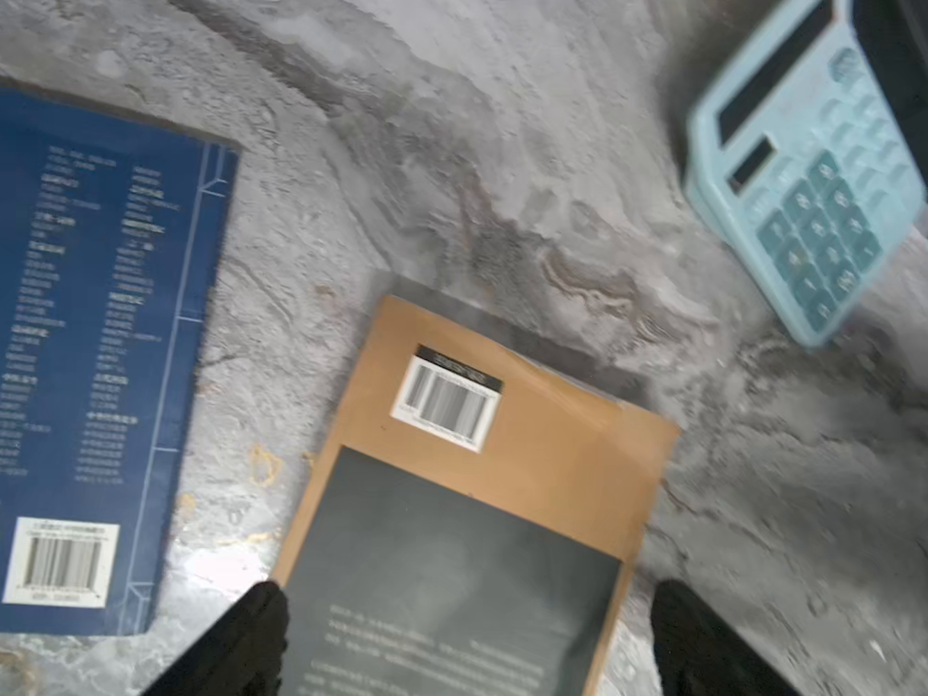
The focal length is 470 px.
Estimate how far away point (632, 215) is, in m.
0.24
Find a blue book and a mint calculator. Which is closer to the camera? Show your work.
Blue book: at (21, 223), depth ≈ 17.4 cm
Mint calculator: at (805, 183), depth ≈ 23.4 cm
Depths: 17.4 < 23.4
Closer to the camera: blue book
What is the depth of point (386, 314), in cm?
20.1
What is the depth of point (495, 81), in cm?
22.6
